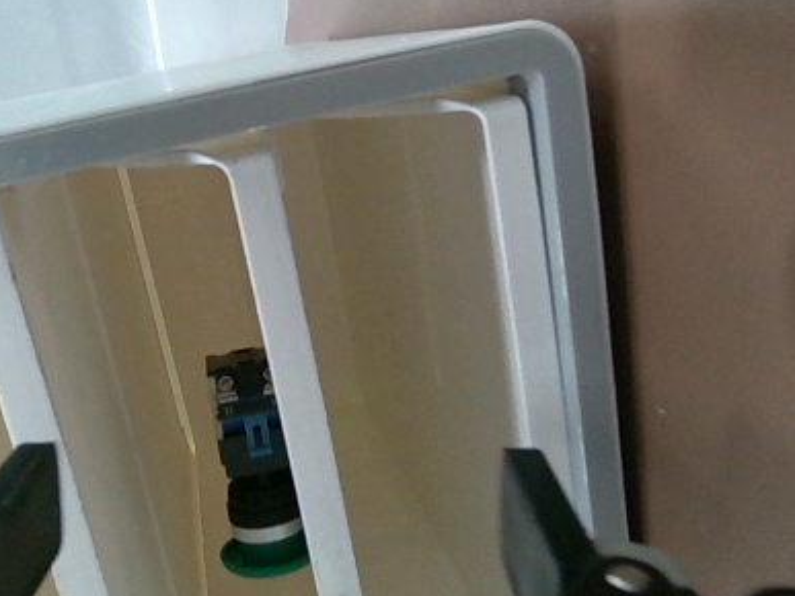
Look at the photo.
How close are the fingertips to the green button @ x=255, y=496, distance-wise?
13.6 centimetres
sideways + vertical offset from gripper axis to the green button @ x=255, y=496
left: 1.7 centimetres / down: 5.9 centimetres
